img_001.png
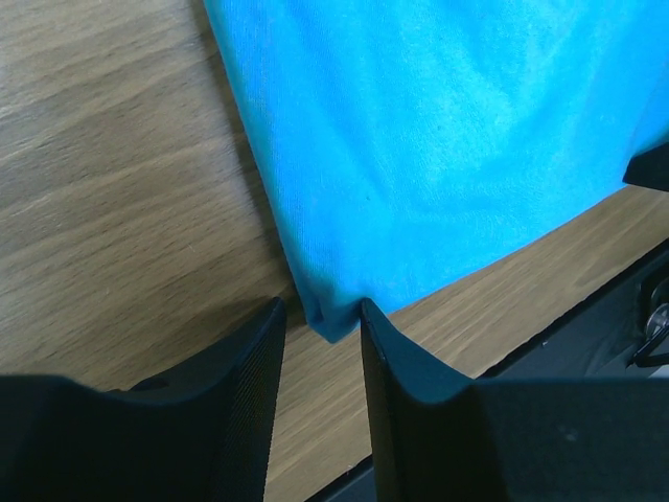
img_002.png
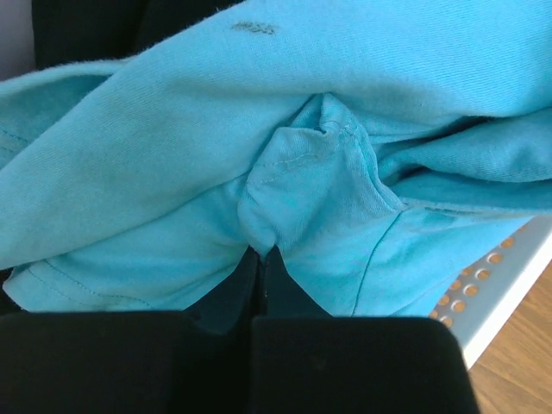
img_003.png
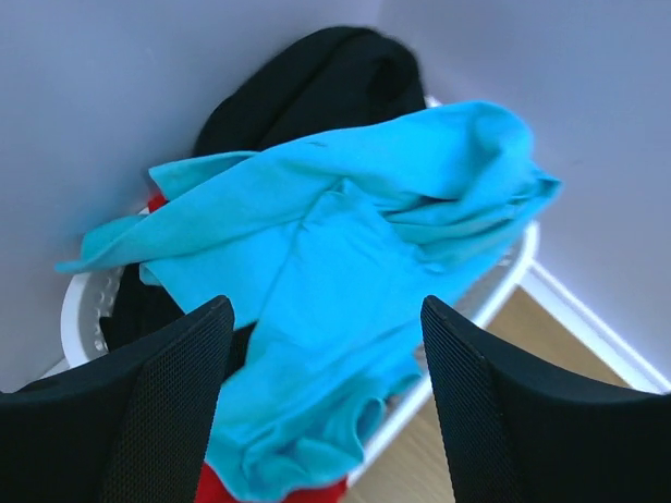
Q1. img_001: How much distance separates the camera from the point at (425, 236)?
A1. Roughly 0.161m.

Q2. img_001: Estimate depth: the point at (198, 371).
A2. Roughly 0.081m.

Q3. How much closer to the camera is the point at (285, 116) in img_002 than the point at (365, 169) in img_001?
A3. 0.031m.

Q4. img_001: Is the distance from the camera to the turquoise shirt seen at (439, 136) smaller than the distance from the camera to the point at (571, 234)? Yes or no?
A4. Yes.

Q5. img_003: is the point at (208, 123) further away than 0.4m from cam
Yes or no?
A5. No.

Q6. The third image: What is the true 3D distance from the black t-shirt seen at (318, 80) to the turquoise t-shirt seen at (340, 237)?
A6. Roughly 0.102m.

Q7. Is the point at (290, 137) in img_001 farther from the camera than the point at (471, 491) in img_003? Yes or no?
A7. Yes.

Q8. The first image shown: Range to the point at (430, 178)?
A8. Roughly 0.153m.

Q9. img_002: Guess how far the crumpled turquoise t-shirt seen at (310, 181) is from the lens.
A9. Roughly 0.118m.

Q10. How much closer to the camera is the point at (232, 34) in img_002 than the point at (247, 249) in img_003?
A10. 0.200m.

